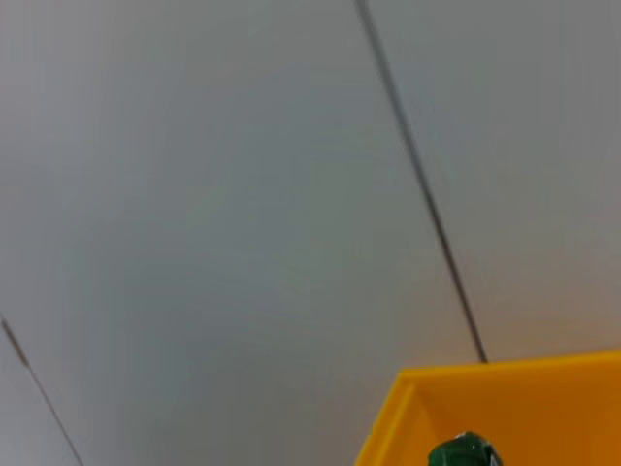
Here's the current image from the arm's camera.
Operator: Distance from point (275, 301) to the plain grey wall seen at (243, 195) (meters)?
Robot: Close to 0.08 meters.
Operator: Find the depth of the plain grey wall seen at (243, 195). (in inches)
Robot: The camera is 15 inches from the plain grey wall seen at (243, 195).
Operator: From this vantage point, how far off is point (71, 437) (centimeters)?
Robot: Estimated at 55 centimeters.
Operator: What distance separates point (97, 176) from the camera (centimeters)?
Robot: 42 centimeters, roughly.
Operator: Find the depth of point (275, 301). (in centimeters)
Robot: Around 40 centimeters.
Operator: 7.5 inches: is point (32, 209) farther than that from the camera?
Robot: Yes.
